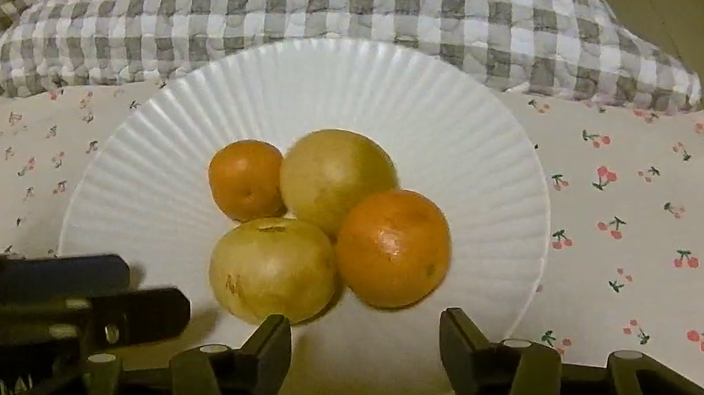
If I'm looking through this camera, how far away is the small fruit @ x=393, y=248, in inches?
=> approximately 7.0 in
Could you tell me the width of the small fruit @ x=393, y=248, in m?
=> approximately 0.043 m
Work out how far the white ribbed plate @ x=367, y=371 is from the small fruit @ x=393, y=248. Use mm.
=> approximately 44 mm
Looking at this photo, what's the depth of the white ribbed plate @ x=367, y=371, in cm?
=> approximately 16.4 cm
